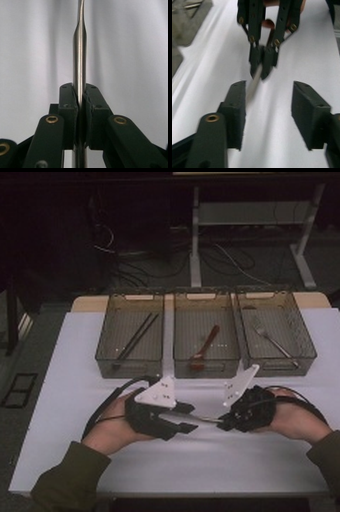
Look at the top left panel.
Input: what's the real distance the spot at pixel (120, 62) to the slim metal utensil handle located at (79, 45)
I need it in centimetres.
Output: 7.8 cm.
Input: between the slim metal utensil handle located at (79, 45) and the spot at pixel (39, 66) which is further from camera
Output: The spot at pixel (39, 66).
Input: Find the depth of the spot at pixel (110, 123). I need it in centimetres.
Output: 7.0 cm.
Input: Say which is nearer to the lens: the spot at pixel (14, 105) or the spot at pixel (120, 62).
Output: The spot at pixel (14, 105).
